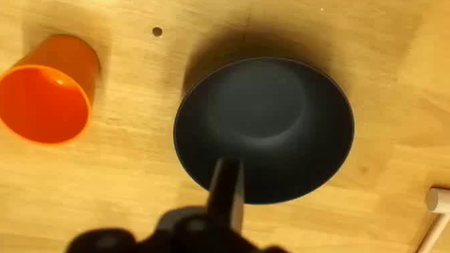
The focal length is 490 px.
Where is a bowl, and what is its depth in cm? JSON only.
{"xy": [266, 125], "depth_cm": 52.1}
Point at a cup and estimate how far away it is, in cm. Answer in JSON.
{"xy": [46, 94], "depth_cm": 45.2}
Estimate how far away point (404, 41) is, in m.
0.490
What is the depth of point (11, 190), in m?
0.554
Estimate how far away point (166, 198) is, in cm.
58.0
